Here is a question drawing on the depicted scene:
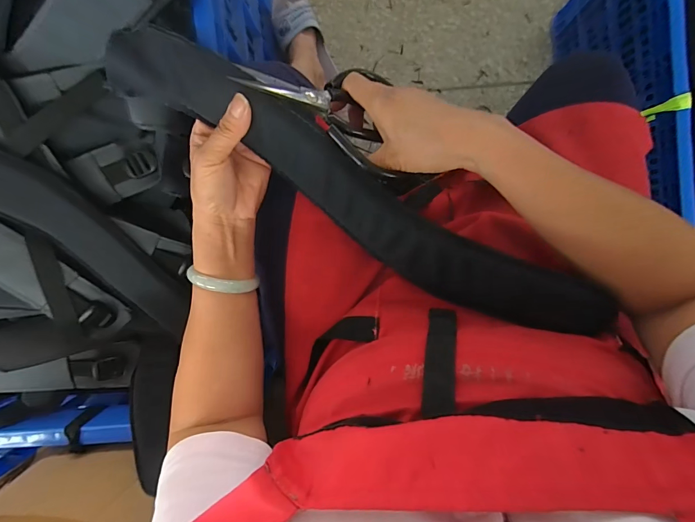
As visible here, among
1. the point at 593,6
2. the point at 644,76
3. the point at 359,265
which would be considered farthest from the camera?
the point at 593,6

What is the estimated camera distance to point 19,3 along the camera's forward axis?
14.97 inches

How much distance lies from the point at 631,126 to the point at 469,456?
1.223ft

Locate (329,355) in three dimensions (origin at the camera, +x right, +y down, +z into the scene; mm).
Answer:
(-18, 98, 358)

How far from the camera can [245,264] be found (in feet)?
1.137

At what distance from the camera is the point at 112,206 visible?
46.2 cm

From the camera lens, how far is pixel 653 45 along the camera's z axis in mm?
505

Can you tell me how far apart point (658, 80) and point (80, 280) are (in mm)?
859

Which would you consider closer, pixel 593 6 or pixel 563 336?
pixel 563 336

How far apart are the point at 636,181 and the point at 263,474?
45.2 cm

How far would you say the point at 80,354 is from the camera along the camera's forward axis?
1.607 feet

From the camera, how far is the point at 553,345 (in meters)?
0.292

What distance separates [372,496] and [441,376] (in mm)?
105

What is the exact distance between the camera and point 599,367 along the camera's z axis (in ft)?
0.894

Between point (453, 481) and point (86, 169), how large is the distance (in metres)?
0.523

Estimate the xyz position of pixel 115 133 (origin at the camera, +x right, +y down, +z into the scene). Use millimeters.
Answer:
(-298, -164, 443)

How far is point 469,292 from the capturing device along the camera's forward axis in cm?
33.1

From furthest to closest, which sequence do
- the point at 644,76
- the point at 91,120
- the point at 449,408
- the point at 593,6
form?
the point at 593,6, the point at 644,76, the point at 91,120, the point at 449,408

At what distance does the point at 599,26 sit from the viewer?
24.40 inches

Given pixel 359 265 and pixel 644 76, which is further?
pixel 644 76

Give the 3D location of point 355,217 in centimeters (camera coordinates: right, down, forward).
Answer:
(0.7, -4.2, 33.4)

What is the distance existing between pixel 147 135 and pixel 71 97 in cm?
8.7

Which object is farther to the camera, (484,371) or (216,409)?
(216,409)
